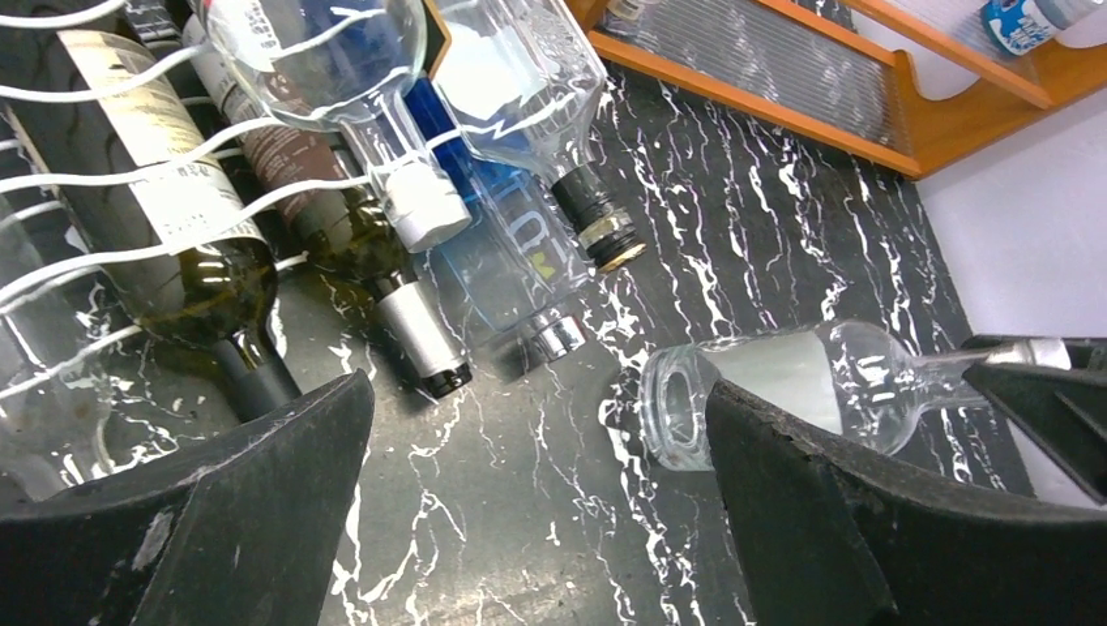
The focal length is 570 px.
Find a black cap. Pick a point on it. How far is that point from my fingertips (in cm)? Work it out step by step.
Where the fingertips would meet: at (534, 386), depth ≈ 14.9 cm
Black cap: at (448, 381), depth ≈ 33.3 cm
Forward = object depth - fingertip depth = 33.3 - 14.9 = 18.4 cm
Right of the fingertips ≈ -5.3 cm
Down from the fingertips ≈ 1.9 cm
Distance = sqrt(forward^2 + right^2 + down^2) = sqrt(18.4^2 + (-5.3)^2 + 1.9^2) = 19.2 cm
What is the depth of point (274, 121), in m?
0.27
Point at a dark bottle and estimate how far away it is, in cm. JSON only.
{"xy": [336, 221], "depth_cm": 32.0}
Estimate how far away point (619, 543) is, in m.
0.40
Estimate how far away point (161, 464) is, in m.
0.09
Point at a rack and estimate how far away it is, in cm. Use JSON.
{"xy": [939, 129], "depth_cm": 67.4}
